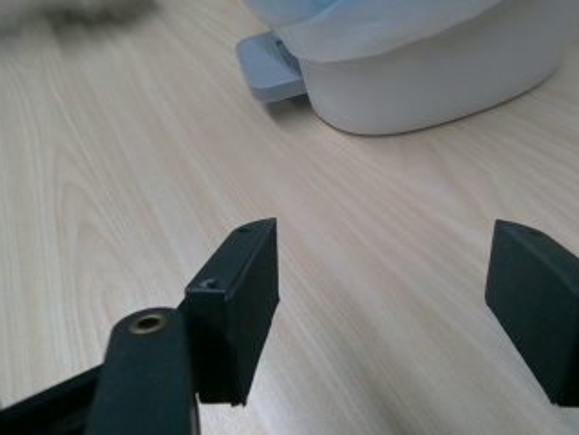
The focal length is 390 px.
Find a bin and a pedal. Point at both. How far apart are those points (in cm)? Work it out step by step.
Bin: at (442, 82), depth ≈ 21.2 cm
Pedal: at (272, 67), depth ≈ 24.4 cm
Gap across the image ≈ 10.0 cm
Depth gap = 24.4 − 21.2 = 3.2 cm
Straight-line distance = √(gap across the image² + depth gap²) = √(10.0² + 3.2²) = 10.5 cm
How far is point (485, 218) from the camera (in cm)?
19.5
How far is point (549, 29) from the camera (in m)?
0.215
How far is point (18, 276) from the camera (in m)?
0.206
